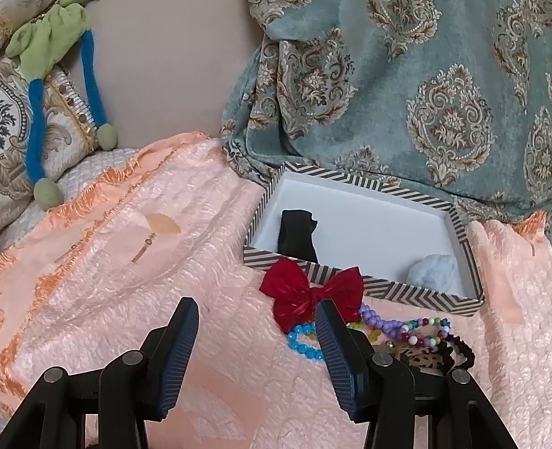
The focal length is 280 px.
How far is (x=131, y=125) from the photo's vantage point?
2.177ft

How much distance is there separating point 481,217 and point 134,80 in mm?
862

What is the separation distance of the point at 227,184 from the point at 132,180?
187 millimetres

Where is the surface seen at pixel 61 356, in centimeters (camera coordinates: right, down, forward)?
(-21.4, 13.1, 19.5)

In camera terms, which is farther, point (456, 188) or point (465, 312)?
point (456, 188)

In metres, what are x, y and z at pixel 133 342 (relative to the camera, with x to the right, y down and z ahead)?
(-0.139, 0.116, 0.232)

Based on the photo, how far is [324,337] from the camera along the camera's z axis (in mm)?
101

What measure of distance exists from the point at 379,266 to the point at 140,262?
1.073 ft

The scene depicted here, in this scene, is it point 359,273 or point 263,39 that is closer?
point 359,273

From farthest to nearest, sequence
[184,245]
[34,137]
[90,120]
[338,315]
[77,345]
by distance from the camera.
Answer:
[90,120] → [34,137] → [184,245] → [77,345] → [338,315]

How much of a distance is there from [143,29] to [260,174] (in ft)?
1.634

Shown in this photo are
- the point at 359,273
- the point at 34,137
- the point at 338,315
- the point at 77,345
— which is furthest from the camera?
the point at 34,137

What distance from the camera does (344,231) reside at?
16.44 inches

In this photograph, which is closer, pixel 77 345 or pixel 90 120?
pixel 77 345

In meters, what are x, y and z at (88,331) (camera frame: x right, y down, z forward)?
(-0.187, 0.106, 0.220)

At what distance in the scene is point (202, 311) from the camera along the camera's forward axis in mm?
280

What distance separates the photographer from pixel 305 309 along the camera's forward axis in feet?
0.918

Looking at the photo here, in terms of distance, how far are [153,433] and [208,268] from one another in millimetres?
193

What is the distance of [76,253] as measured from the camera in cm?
33.2

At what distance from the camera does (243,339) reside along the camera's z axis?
0.265 m

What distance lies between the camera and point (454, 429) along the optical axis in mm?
45

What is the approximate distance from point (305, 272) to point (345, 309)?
72 mm

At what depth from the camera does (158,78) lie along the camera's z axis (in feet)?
1.913
